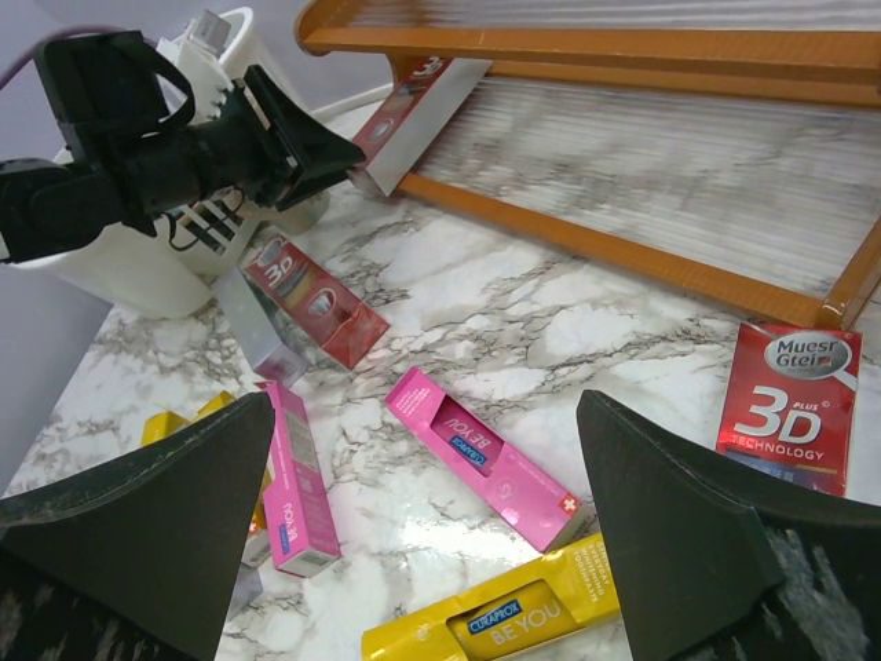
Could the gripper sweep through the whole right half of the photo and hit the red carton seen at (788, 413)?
yes
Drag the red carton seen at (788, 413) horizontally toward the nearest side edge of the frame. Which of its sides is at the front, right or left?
right
